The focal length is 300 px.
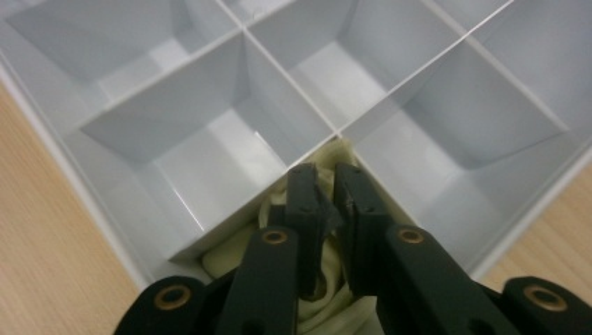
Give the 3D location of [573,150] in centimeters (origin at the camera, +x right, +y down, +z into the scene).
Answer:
(9.9, -0.6, 10.8)

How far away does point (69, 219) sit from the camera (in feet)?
0.512

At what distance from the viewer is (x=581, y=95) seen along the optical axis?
16.1 centimetres

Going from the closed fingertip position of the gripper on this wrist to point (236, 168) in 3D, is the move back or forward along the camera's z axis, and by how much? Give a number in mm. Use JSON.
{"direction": "forward", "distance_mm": 56}

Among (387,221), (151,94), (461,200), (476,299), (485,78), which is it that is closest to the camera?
(476,299)

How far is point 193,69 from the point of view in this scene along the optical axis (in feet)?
0.421

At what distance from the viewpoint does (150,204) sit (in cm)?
15.6

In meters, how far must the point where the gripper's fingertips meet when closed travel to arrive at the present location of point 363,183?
0.027

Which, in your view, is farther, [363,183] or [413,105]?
[413,105]

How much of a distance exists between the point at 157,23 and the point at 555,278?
26.4 cm

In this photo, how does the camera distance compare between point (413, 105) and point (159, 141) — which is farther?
point (413, 105)

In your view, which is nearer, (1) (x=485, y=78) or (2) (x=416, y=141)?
(1) (x=485, y=78)

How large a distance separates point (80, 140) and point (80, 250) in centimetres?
7.6

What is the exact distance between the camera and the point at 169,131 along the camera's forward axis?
0.154 meters

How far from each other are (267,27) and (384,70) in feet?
0.276

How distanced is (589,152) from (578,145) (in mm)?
11

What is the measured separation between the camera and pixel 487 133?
159mm

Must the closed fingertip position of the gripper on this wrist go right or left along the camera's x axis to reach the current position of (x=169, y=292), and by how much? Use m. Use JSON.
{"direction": "left", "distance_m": 0.032}

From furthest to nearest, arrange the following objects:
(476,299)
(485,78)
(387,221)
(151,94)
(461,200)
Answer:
(461,200) > (485,78) > (151,94) > (387,221) > (476,299)

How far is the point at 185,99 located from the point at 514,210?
14.1cm

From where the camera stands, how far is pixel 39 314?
143 mm

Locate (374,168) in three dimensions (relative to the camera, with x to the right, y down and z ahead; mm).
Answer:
(46, 1, 174)

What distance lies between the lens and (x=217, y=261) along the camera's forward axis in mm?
131

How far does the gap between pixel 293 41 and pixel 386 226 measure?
0.125m

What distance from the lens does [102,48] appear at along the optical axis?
0.161 meters

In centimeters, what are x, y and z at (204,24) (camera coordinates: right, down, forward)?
(-5.0, -7.8, 16.5)

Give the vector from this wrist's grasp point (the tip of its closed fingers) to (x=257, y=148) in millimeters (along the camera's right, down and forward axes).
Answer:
(-30, -17, 60)
